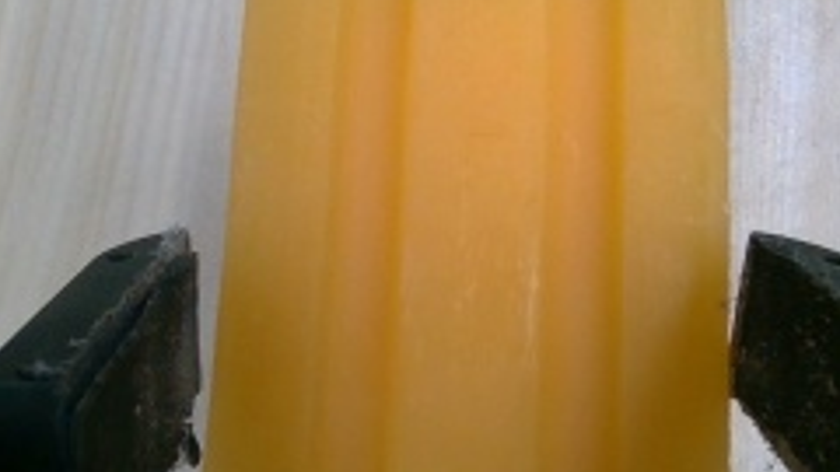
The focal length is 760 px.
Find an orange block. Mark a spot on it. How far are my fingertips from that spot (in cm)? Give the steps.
Where the fingertips would meet: pixel (464, 281), depth ≈ 11.4 cm
Orange block: pixel (470, 267), depth ≈ 10.3 cm
Ahead = object depth − fingertip depth = 10.3 − 11.4 = -1.1 cm
Right of the fingertips ≈ 0.0 cm
Down from the fingertips ≈ -0.3 cm
Distance = √(ahead² + right² + down²) = √((-1.1)² + 0.0² + (-0.3)²) = 1.1 cm
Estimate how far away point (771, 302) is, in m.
0.089
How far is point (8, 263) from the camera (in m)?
0.200
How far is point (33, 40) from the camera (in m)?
0.209
